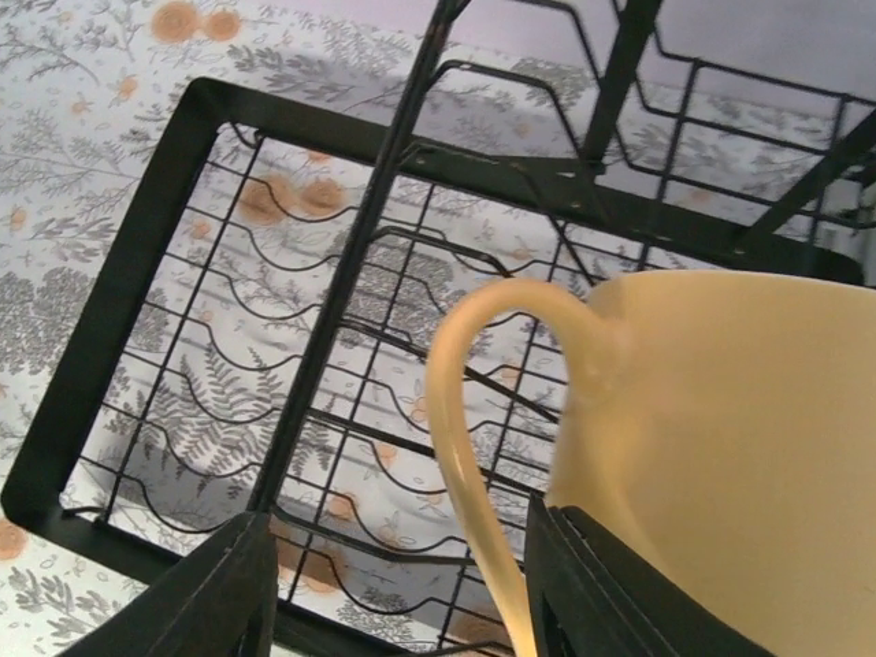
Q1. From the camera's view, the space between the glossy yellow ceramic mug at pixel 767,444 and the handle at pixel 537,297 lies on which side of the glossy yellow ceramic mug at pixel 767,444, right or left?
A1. Left

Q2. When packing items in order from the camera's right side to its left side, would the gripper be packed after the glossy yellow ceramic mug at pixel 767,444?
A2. Yes

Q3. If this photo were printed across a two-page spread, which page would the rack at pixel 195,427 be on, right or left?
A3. Left

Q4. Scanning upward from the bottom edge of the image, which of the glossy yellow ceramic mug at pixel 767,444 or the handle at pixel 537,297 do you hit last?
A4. The handle

